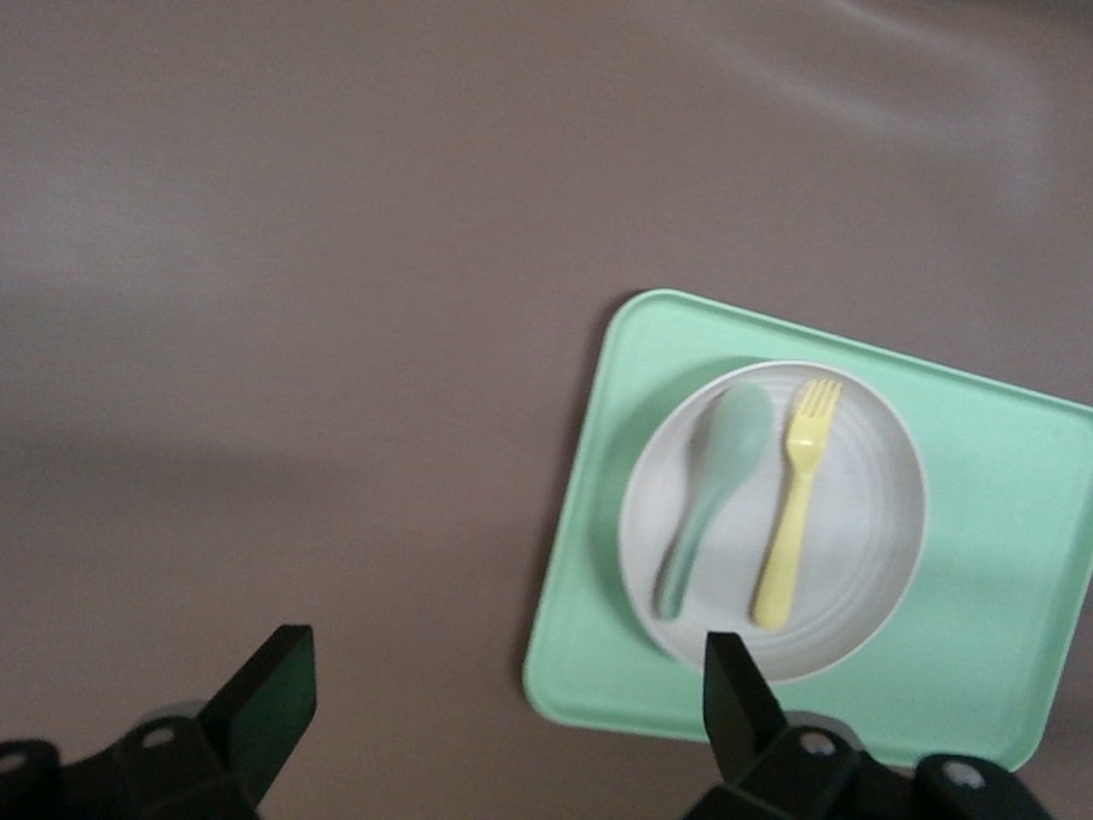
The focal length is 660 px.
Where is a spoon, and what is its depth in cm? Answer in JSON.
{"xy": [742, 419], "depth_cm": 38.5}
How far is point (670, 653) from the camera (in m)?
0.389
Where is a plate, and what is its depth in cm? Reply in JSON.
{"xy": [866, 516], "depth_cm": 41.6}
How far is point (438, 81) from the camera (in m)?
0.351
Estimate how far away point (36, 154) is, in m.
0.320
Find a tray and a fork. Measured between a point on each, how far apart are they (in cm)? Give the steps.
Tray: pixel (958, 675), depth ~ 45.6 cm
Fork: pixel (810, 426), depth ~ 39.6 cm
Gap in the image plane ~ 21.7 cm
Depth gap = 45.6 - 39.6 = 6.0 cm
Distance = sqrt(gap in the image plane**2 + depth gap**2) = sqrt(21.7**2 + 6.0**2) = 22.5 cm
